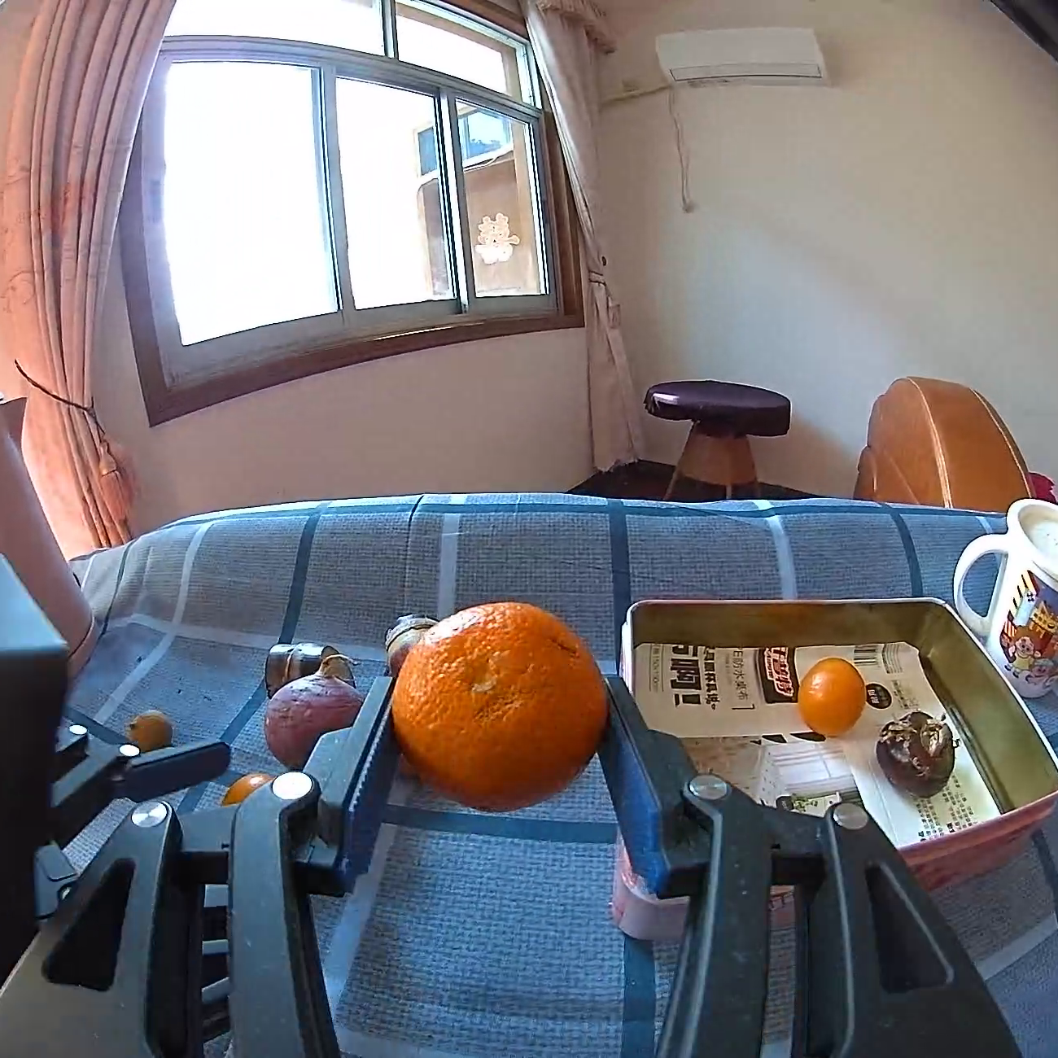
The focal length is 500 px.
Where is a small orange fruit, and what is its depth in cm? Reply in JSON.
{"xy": [831, 697], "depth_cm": 18.7}
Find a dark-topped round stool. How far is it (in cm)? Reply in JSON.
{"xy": [718, 412], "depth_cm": 165.2}
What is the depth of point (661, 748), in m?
0.086
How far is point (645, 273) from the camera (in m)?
2.060
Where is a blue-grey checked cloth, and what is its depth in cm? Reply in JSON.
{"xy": [490, 911], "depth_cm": 15.0}
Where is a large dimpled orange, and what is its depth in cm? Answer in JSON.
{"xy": [498, 703], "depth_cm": 9.2}
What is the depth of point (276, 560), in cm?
32.9
